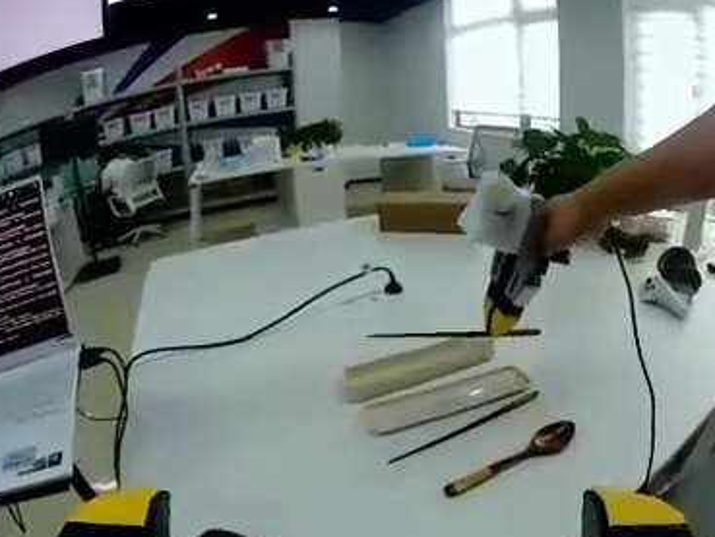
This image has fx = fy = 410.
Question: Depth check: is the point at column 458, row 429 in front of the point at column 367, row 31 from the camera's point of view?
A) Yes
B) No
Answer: A)

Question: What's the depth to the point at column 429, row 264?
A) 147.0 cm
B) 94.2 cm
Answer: B)

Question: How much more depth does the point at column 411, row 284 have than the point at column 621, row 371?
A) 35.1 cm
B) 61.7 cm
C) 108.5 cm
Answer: A)

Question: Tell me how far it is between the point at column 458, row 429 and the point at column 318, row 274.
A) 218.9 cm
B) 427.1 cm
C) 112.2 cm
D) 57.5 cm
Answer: D)

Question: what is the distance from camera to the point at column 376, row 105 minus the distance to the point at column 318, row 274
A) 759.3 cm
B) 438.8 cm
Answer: B)

